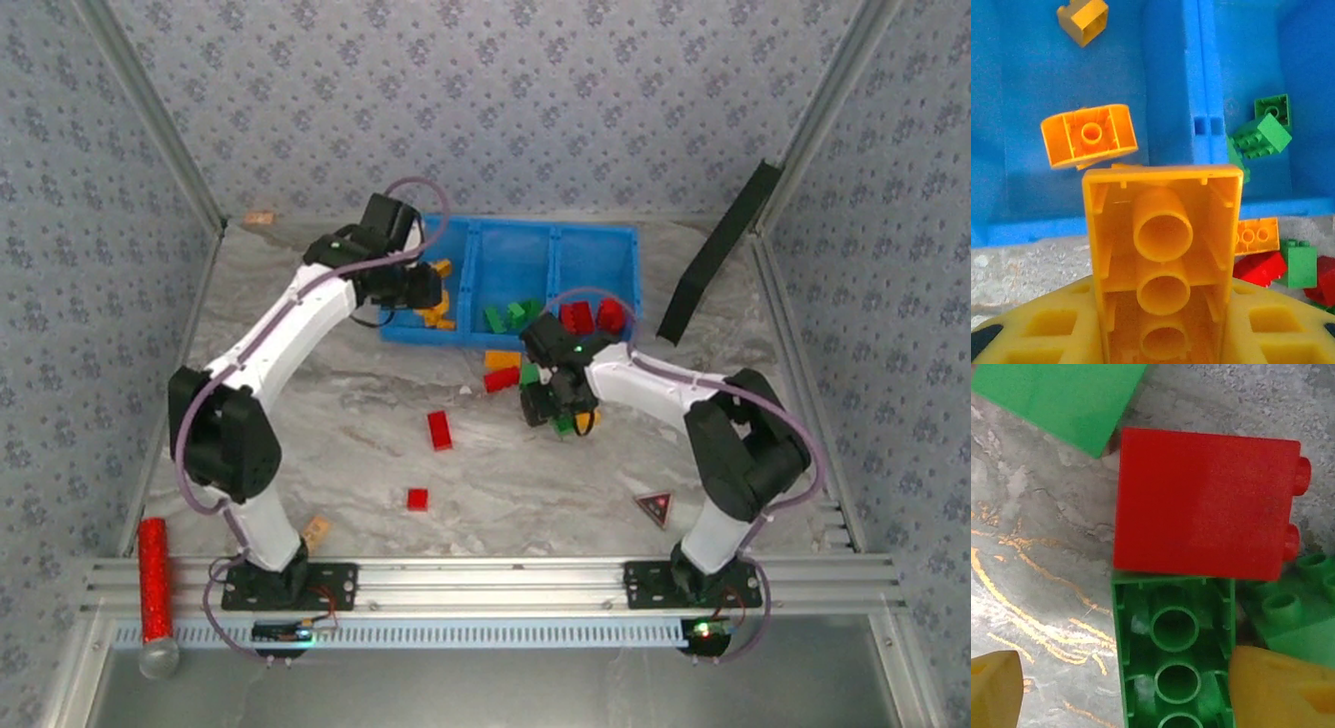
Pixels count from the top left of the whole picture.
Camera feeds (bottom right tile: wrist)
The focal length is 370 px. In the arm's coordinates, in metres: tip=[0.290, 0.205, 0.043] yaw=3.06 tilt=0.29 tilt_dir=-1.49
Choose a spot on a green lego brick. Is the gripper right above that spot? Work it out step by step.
Green lego brick: at (1177, 679)
Where the gripper would land: (1127, 652)
Gap right in the image: about 0.014 m
Gap up in the image: about -0.011 m
Image right, in the arm's axes = (cos(yaw), sin(yaw)) = (cos(3.06), sin(3.06)) = (-0.997, 0.082)
Image up, in the arm's axes = (-sin(yaw), cos(yaw)) = (-0.082, -0.997)
Move = gap right * image right + gap up * image up = 0.014 * (-0.997, 0.082) + (-0.011) * (-0.082, -0.997) = (-0.013, 0.012) m
New position = tip + move = (0.290, 0.205) + (-0.013, 0.012) = (0.277, 0.217) m
Length of the move = sqrt((-0.013)^2 + 0.012^2) = 0.018 m
Lined up (within 0.02 m)? 0.018 < 0.02, so yes
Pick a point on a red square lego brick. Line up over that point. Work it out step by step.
Red square lego brick: at (1202, 506)
Where the gripper would land: (1127, 652)
Gap right in the image: about 0.018 m
Gap up in the image: about 0.041 m
Image right, in the arm's axes = (cos(yaw), sin(yaw)) = (cos(3.06), sin(3.06)) = (-0.997, 0.082)
Image up, in the arm's axes = (-sin(yaw), cos(yaw)) = (-0.082, -0.997)
Move = gap right * image right + gap up * image up = 0.018 * (-0.997, 0.082) + 0.041 * (-0.082, -0.997) = (-0.021, -0.039) m
New position = tip + move = (0.290, 0.205) + (-0.021, -0.039) = (0.269, 0.166) m
Length of the move = sqrt((-0.021)^2 + (-0.039)^2) = 0.044 m
Lined up before the move (within 0.02 m)? 0.044 >= 0.02, so no
